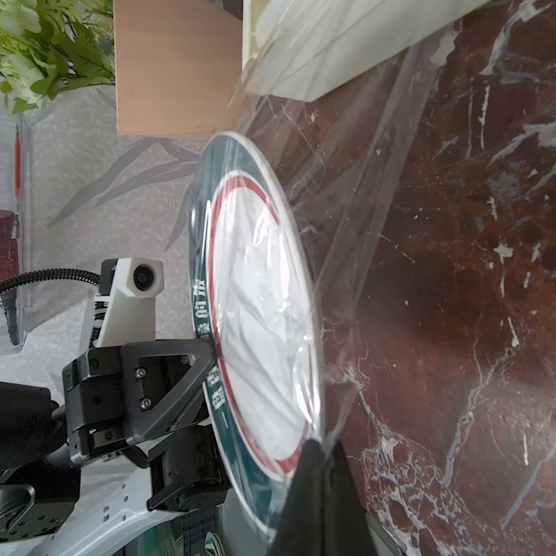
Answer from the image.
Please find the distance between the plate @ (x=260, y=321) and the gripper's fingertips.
about 3.7 inches

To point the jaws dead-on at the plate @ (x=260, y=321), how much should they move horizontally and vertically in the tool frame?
1.3 inches left / 0.8 inches down

